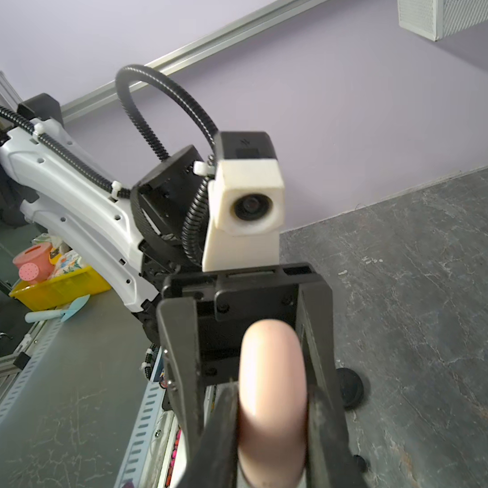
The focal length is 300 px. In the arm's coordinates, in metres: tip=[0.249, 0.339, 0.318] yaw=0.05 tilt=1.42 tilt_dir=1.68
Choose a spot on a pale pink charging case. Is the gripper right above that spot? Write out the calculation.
Pale pink charging case: pixel (269, 347)
Where the gripper would land: (266, 405)
Offset right in the picture ≈ 0.007 m
Offset up in the picture ≈ 0.008 m
Picture right, in the arm's axes = (cos(yaw), sin(yaw)) = (cos(0.05), sin(0.05)) = (0.999, 0.050)
Picture up, in the arm's axes = (-sin(yaw), cos(yaw)) = (-0.050, 0.999)
Move = offset right × picture right + offset up × picture up = 0.007 × (0.999, 0.050) + 0.008 × (-0.050, 0.999) = (0.007, 0.008) m
Goal = tip + move = (0.249, 0.339) + (0.007, 0.008) = (0.256, 0.347) m
Length of the move = √(0.007² + 0.008²) = 0.011 m
Lined up (within 0.02 m)? 0.011 < 0.02, so yes
